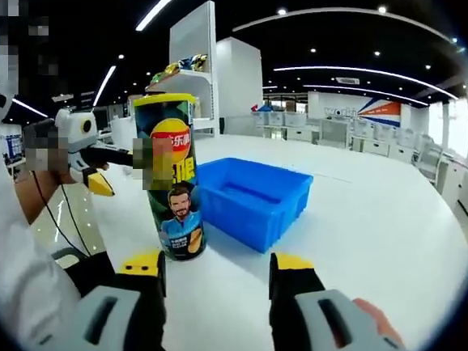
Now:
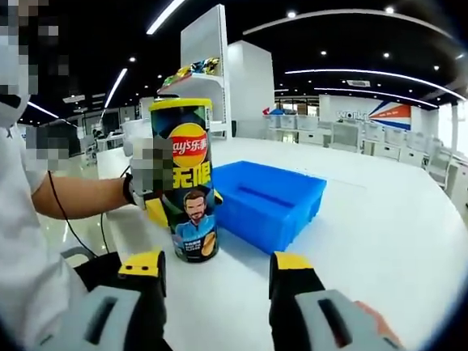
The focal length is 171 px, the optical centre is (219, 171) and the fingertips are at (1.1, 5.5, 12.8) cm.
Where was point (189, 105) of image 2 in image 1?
[172, 101]
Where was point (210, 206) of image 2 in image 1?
[195, 203]
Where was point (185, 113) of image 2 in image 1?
[168, 108]
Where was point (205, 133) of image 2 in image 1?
[188, 128]
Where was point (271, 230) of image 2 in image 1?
[258, 225]
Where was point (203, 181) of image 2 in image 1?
[187, 177]
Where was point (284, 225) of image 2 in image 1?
[271, 221]
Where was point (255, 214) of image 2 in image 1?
[241, 210]
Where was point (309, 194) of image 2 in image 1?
[296, 190]
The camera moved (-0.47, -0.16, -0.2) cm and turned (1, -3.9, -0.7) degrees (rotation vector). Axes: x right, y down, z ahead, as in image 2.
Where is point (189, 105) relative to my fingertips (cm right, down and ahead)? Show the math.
In image 1: (172, 101)
Lens distortion: small
Without the rotation = (172, 101) rotated by (-1, 3.9, 0.7) degrees = (185, 105)
Shift in x = 185 - 189 = -4 px, too small to triangulate
Depth ~ 15.2 cm
Right of the camera ~ -2.8 cm
Down from the camera ~ -6.2 cm
From the fingertips = (right, down, depth) - fingertips = (-2.8, -6.2, 15.2) - (1.1, 5.5, 12.8) = (-3.9, -11.7, 2.4) cm
Is that point where the fingertips would close? no
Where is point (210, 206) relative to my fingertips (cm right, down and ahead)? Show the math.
In image 1: (195, 203)
Lens distortion: small
Without the rotation = (195, 203) rotated by (-1, 3.9, 0.7) degrees = (206, 206)
Shift in x = 206 - 210 = -4 px, too small to triangulate
Depth ~ 20.2 cm
Right of the camera = (x - centre x) * depth / focal length = (210 - 219) * 20.2 / 171 = -1.1 cm
Down from the camera = (y - centre y) * depth / focal length = (206 - 171) * 20.2 / 171 = 4.1 cm
From the fingertips = (right, down, depth) - fingertips = (-1.1, 4.1, 20.2) - (1.1, 5.5, 12.8) = (-2.2, -1.4, 7.4) cm
Is that point where the fingertips would close? no
